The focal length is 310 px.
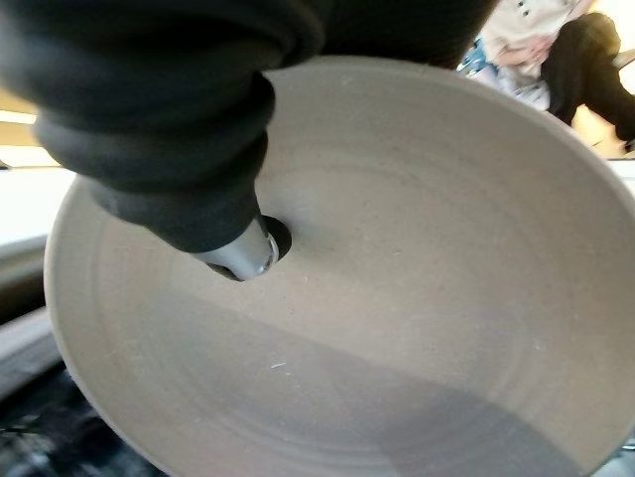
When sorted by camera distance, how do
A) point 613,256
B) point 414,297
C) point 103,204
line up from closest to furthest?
1. point 103,204
2. point 613,256
3. point 414,297

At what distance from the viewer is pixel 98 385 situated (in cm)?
13.7

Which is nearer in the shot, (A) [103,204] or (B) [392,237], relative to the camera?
(A) [103,204]

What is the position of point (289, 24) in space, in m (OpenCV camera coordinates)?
(-0.002, -0.035, 0.049)

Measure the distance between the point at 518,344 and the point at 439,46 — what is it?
11.4 centimetres

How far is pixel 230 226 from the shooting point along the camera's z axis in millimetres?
75

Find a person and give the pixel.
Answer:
[555,49]

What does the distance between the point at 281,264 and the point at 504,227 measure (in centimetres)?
8.8

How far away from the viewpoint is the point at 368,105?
8.9cm

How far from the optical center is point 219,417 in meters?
0.161

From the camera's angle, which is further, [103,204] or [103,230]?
[103,230]

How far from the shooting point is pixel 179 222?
2.60 inches

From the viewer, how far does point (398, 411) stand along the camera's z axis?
5.91 inches

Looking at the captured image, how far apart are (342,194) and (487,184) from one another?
0.048m

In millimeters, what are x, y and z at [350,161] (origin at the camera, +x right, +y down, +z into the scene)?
(17, -33, 111)

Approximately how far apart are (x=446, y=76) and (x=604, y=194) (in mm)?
54

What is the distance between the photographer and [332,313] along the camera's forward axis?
0.145m

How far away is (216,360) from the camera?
0.159 m
